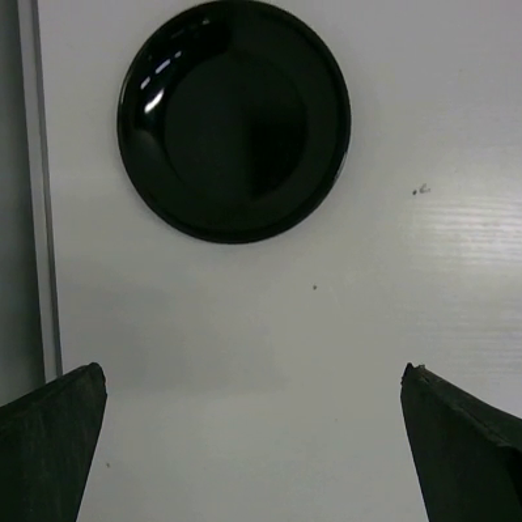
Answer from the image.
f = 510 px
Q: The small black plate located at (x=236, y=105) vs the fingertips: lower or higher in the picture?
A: Higher.
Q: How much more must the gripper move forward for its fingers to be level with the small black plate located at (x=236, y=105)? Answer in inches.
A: 9.1 inches.
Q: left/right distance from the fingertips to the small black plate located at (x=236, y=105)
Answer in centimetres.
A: Left: 1.6 centimetres.
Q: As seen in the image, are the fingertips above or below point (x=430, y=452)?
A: Above.
